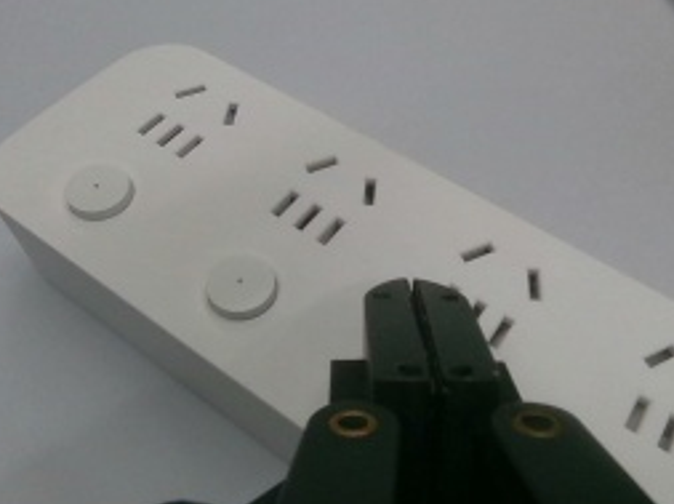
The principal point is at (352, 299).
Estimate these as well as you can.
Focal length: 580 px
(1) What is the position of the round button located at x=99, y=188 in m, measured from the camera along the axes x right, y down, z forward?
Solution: [-0.056, -0.025, 0.129]
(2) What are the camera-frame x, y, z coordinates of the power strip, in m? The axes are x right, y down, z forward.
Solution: [-0.033, -0.020, 0.129]
